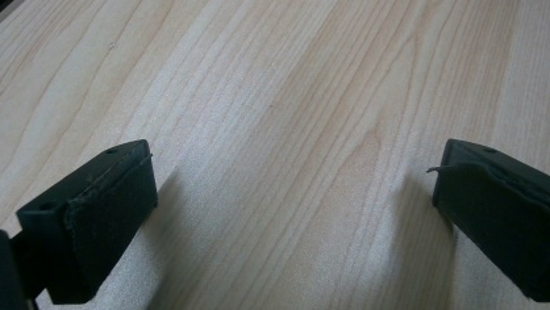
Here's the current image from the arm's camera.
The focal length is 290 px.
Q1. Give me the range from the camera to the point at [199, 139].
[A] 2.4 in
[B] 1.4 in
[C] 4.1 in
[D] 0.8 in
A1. [C] 4.1 in

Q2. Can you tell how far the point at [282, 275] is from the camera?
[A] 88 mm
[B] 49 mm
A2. [A] 88 mm

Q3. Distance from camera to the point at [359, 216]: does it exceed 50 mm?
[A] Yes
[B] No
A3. [A] Yes

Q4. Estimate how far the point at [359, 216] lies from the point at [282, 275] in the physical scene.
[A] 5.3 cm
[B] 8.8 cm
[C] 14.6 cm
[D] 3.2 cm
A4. [D] 3.2 cm

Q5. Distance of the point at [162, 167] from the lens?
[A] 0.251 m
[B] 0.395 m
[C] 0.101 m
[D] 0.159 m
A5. [C] 0.101 m

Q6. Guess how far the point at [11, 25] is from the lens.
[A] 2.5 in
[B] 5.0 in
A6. [B] 5.0 in

